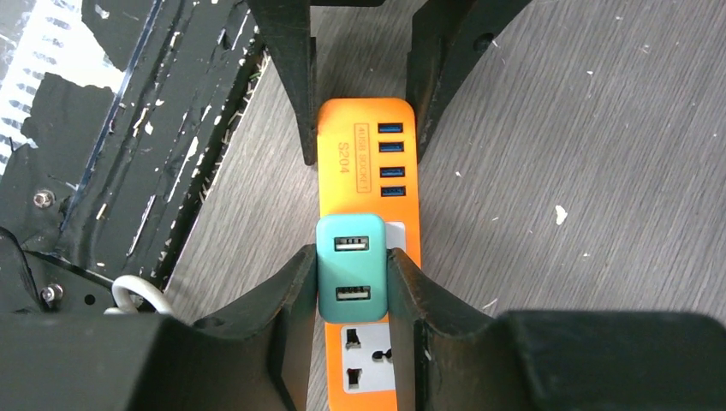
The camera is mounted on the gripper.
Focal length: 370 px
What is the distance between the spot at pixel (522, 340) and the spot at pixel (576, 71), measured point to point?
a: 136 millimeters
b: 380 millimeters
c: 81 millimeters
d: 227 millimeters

d: 227 millimeters

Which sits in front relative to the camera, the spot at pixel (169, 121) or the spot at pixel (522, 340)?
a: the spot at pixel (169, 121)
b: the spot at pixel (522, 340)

b: the spot at pixel (522, 340)

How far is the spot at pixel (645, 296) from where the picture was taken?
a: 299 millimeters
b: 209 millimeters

b: 209 millimeters

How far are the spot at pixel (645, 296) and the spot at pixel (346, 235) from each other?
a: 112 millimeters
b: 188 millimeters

b: 188 millimeters

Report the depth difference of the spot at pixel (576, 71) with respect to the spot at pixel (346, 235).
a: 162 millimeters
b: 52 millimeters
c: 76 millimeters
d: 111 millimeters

c: 76 millimeters

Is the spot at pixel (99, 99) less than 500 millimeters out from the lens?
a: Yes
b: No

a: Yes

